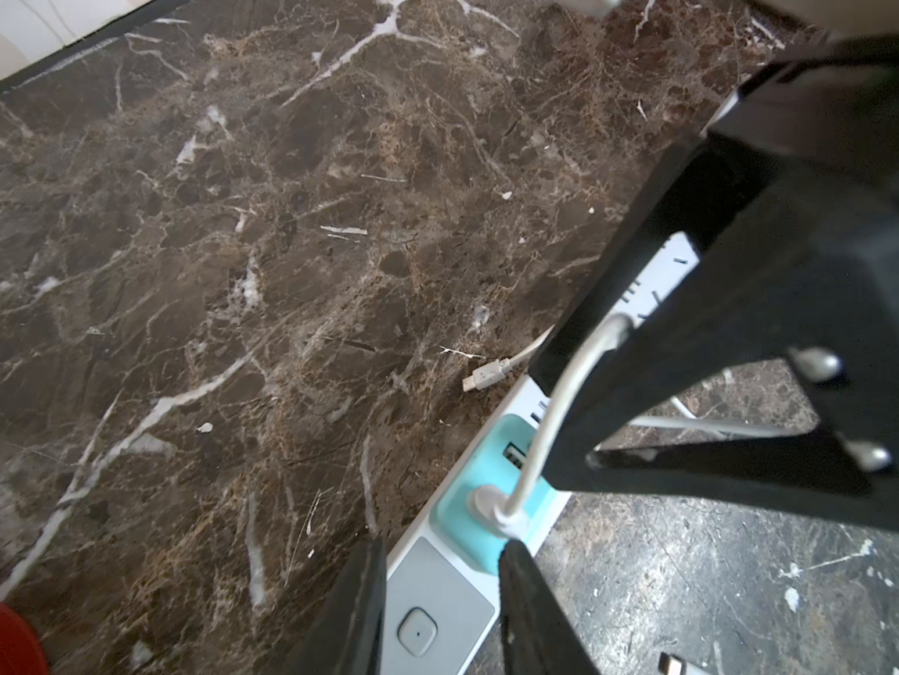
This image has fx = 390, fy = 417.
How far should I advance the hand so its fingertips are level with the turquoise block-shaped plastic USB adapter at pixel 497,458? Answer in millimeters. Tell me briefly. It's 57 millimetres.
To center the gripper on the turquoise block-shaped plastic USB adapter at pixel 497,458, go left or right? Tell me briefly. Right, that's it.
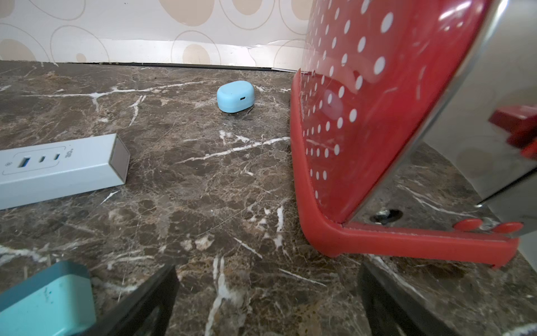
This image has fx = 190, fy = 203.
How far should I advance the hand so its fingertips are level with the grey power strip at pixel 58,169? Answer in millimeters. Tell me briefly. It's 85 millimetres.
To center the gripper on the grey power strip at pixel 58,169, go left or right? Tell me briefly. Left, that's it.
